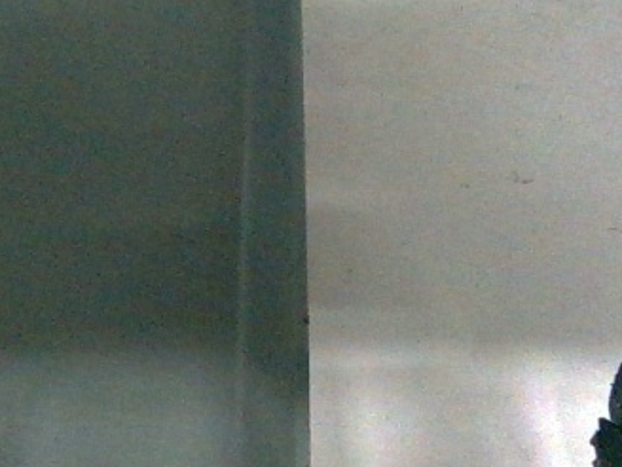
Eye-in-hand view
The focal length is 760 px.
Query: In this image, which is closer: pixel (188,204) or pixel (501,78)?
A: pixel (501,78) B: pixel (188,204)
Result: B
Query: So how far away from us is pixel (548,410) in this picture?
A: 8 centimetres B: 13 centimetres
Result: B
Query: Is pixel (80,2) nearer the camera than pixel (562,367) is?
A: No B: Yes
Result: A
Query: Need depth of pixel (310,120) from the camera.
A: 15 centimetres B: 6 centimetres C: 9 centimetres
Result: A
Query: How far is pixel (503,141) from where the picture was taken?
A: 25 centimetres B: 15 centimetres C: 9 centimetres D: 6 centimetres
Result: B
